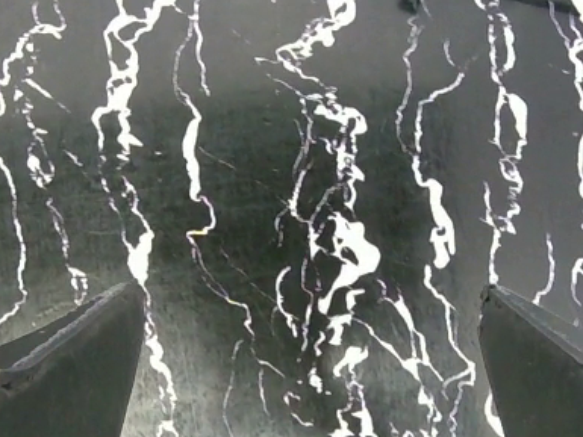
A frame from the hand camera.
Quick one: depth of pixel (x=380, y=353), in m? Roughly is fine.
It's 0.35 meters away.
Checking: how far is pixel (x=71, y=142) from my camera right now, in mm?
Depth: 354 millimeters.
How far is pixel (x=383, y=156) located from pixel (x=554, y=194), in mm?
Roughly 107 millimeters in a straight line.
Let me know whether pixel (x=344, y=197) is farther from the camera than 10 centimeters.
Yep
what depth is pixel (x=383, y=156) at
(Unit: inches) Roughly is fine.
Estimated at 14 inches.
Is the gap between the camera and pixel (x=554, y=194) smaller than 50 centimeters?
Yep
